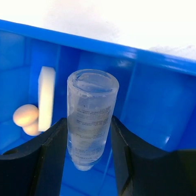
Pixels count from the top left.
Does the beige puff seen at (26, 116) lie left or right of the jaws? Answer in a sentence. The answer is left.
Along the direction of approach, how far does the beige puff seen at (26, 116) lie ahead of the tips (centimetres)? Roughly is fine. Tell me briefly. 5 cm.
